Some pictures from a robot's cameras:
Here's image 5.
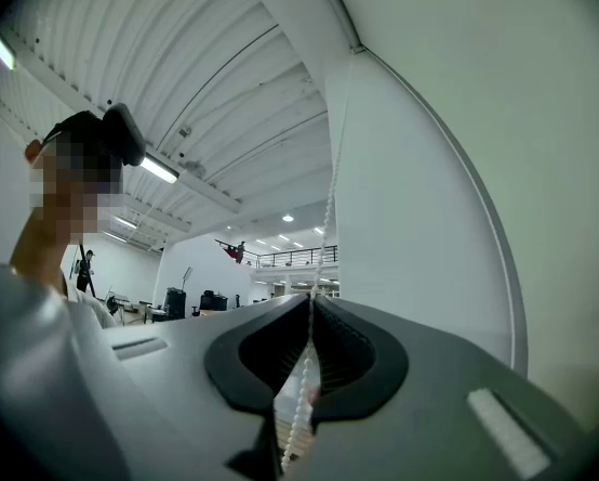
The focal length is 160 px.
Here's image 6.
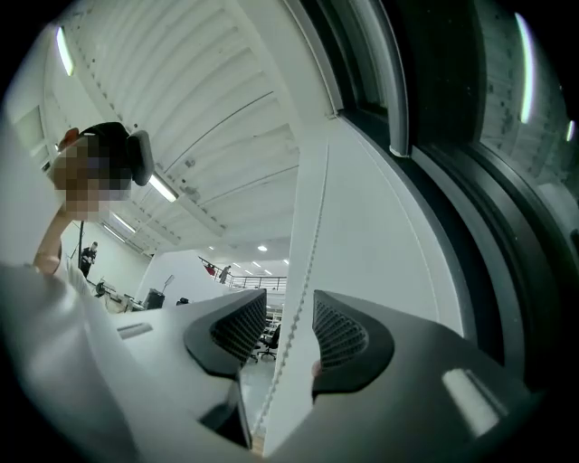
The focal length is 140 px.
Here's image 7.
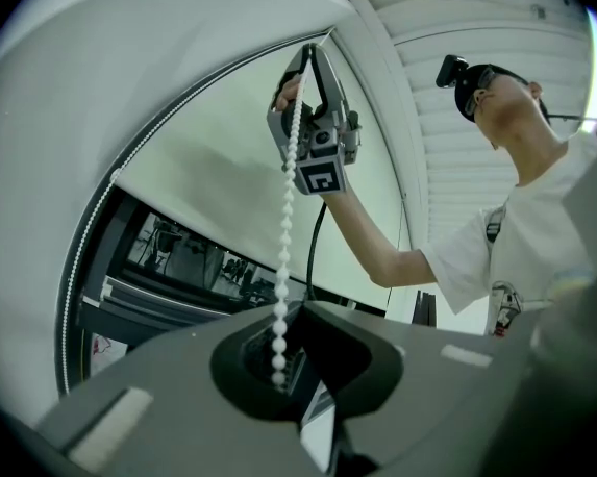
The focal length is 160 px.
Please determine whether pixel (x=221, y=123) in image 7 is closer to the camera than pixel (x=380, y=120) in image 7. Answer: yes
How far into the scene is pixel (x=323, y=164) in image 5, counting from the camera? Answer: That's 159 cm.
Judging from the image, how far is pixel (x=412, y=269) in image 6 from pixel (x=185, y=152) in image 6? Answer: Straight line: 195 cm.
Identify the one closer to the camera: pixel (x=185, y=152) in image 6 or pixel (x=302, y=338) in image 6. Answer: Looks like pixel (x=302, y=338) in image 6.
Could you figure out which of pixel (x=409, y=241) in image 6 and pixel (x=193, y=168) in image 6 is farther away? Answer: Pixel (x=193, y=168) in image 6.
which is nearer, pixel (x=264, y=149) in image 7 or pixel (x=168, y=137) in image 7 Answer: That would be pixel (x=168, y=137) in image 7.
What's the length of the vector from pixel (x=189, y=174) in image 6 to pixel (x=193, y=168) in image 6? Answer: 12 cm or so.
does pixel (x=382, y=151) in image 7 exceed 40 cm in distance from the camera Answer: yes
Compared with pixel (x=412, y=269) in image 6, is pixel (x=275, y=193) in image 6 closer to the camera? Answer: no
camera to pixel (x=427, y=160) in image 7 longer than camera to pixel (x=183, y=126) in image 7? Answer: yes
